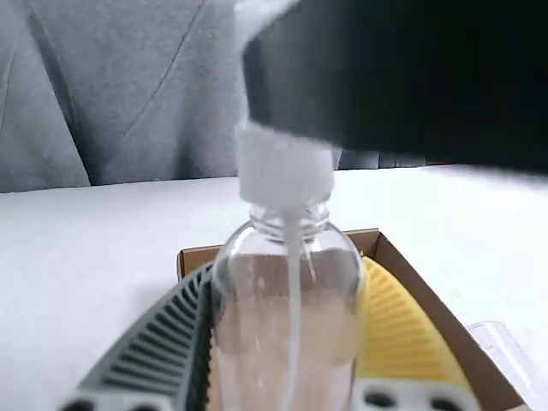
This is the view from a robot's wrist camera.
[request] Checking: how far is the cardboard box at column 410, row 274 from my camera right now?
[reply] 26.4cm, roughly.
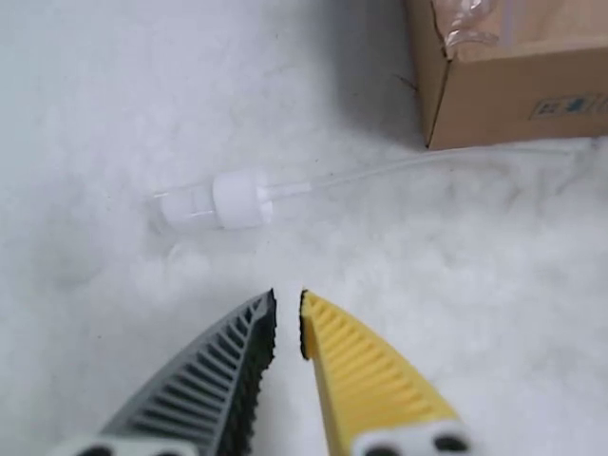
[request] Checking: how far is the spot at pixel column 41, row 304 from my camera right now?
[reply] 17.0cm, roughly.
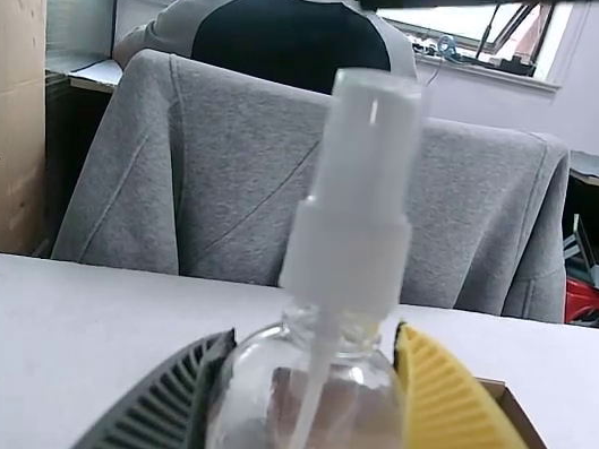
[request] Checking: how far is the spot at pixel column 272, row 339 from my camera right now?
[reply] 10.5cm, roughly.
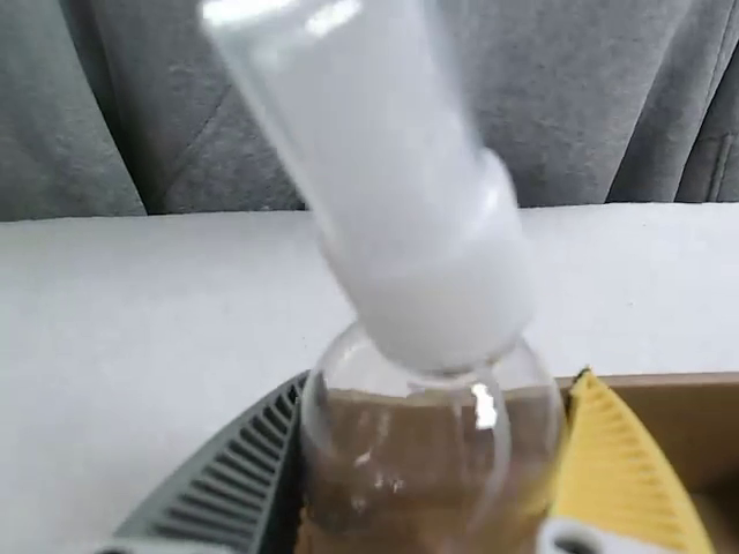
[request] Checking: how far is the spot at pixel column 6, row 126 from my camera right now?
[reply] 26.7cm, roughly.
